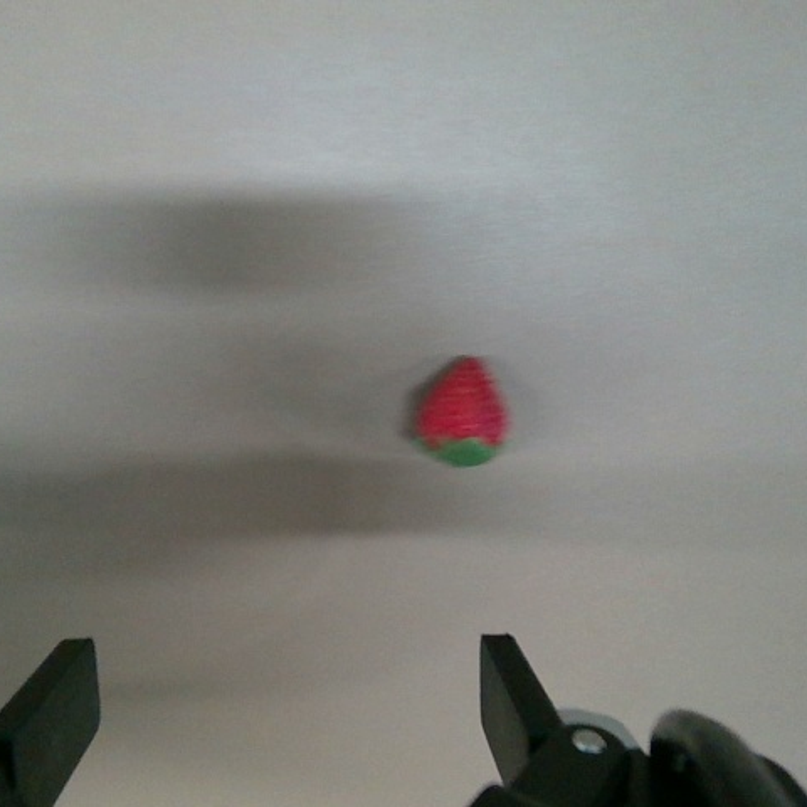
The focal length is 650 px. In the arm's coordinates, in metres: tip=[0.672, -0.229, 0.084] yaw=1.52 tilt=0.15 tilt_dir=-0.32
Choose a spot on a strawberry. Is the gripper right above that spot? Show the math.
Strawberry: pixel (463, 409)
Where the gripper would land: (311, 499)
Gap right in the image ≈ 0.053 m
Gap up in the image ≈ 0.042 m
Image right, in the arm's axes = (cos(yaw), sin(yaw)) = (cos(1.52), sin(1.52)) = (0.051, 0.999)
Image up, in the arm's axes = (-sin(yaw), cos(yaw)) = (-0.999, 0.051)
Move = gap right × image right + gap up × image up = 0.053 × (0.051, 0.999) + 0.042 × (-0.999, 0.051) = (-0.039, 0.055) m
Target = tip + move = (0.672, -0.229) + (-0.039, 0.055) = (0.633, -0.174) m
Length of the move = √((-0.039)² + 0.055²) = 0.067 m
Lined up (within 0.02 m)? 0.067 ≥ 0.02, so no
